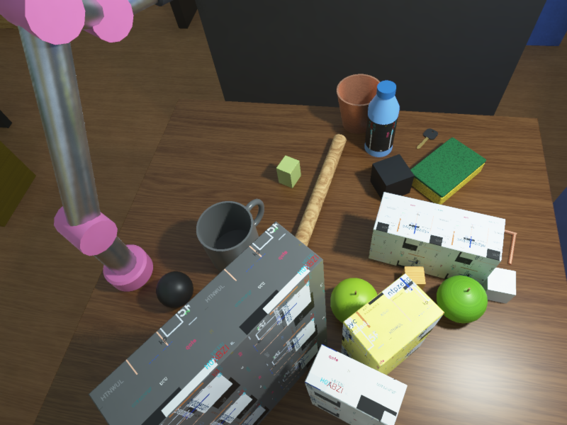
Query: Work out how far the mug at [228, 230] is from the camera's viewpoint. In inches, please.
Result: 27.5
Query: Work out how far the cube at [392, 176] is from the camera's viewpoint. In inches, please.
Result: 26.4
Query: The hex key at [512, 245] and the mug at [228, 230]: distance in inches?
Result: 18.0
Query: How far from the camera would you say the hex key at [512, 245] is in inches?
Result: 25.0
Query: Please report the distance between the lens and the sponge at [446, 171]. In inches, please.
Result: 27.0
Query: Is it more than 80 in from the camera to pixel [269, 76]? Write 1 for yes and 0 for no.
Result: 0
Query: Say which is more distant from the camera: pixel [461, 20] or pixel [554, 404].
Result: pixel [461, 20]
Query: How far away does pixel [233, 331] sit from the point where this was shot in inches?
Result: 12.2
